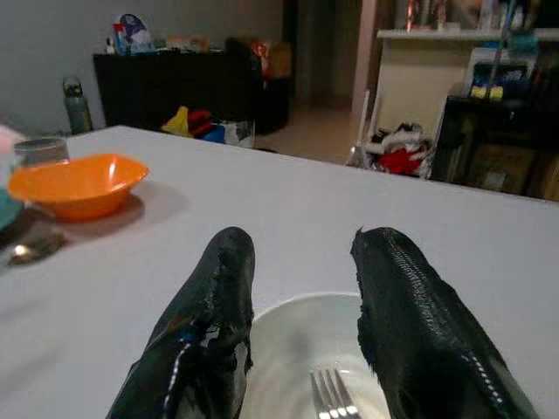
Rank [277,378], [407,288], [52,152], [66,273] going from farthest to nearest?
[52,152], [66,273], [277,378], [407,288]

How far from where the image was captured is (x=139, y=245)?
43.8cm

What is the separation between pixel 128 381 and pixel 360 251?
0.061 meters

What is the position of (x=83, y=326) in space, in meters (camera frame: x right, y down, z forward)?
(-0.175, 0.108, 0.314)

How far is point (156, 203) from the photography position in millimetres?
539

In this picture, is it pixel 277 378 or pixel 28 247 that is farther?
pixel 28 247

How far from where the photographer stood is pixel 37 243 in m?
0.425

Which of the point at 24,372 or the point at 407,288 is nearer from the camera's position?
the point at 407,288

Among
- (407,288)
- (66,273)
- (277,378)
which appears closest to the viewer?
(407,288)

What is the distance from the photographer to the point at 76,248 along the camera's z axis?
1.400ft

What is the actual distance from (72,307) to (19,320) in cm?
4.1

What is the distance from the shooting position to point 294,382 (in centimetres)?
24.1

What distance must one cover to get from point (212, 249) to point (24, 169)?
586 millimetres

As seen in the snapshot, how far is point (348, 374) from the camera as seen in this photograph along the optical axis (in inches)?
9.73

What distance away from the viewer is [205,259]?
8.3cm

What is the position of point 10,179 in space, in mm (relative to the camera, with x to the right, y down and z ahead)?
(-376, -37, 493)

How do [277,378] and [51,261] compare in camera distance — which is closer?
[277,378]

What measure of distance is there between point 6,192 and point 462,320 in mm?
569

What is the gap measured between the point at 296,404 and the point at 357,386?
0.044 metres

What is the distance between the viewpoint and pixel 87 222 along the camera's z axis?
484 millimetres

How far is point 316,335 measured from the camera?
253mm

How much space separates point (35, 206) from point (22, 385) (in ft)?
1.087

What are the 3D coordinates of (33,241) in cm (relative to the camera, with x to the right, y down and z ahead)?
(-30.0, 4.3, 43.1)
